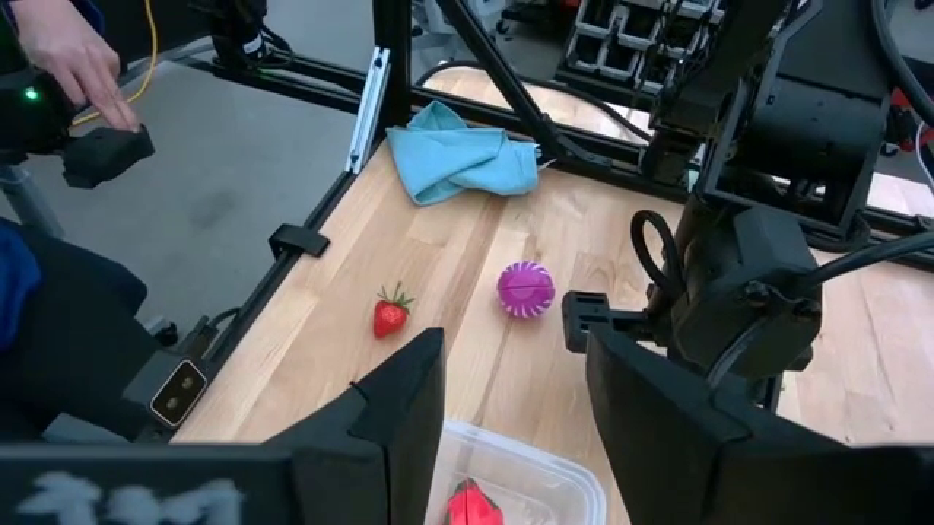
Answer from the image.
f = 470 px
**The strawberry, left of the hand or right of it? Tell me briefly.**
Hmm, left.

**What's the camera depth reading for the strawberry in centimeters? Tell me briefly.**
43.4cm.

